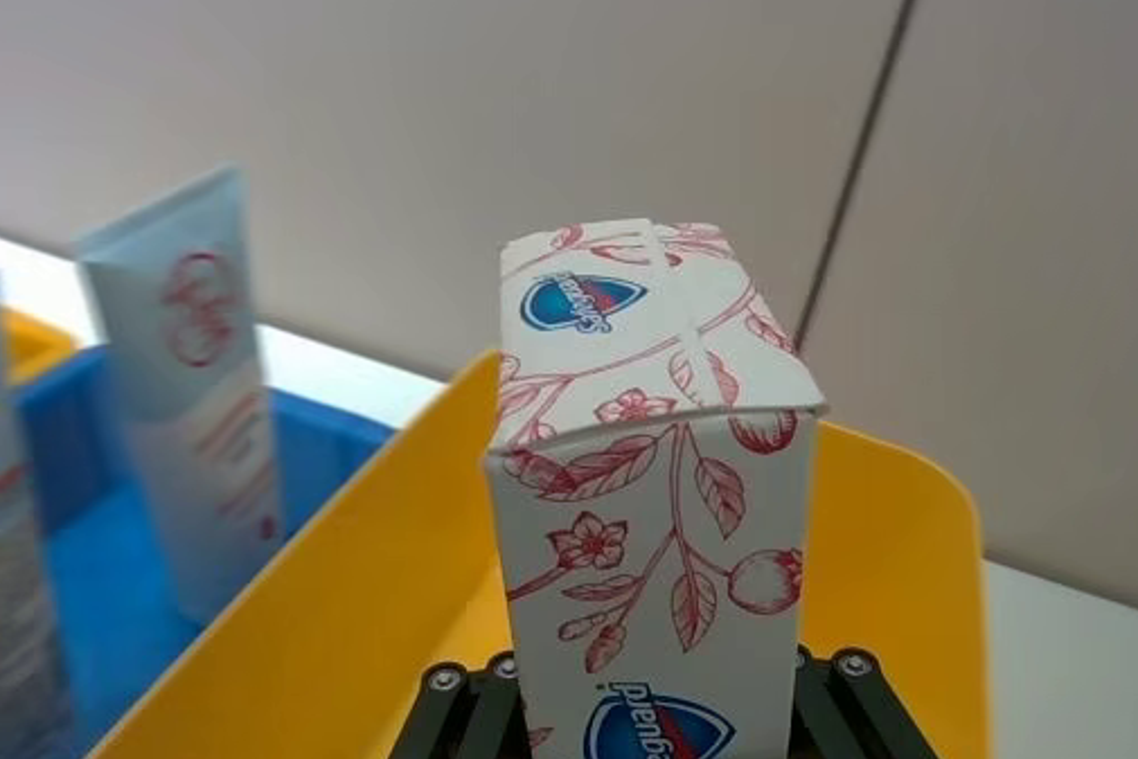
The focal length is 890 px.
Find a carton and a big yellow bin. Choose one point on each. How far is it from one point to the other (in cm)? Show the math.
Carton: pixel (645, 496), depth ~ 9.9 cm
Big yellow bin: pixel (298, 699), depth ~ 26.1 cm
Gap in the image plane ~ 11.5 cm
Depth gap = 26.1 - 9.9 = 16.2 cm
Straight-line distance = sqrt(gap in the image plane**2 + depth gap**2) = sqrt(11.5**2 + 16.2**2) = 19.9 cm
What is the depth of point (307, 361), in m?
0.54
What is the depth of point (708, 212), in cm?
43.8
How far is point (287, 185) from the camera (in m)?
0.50
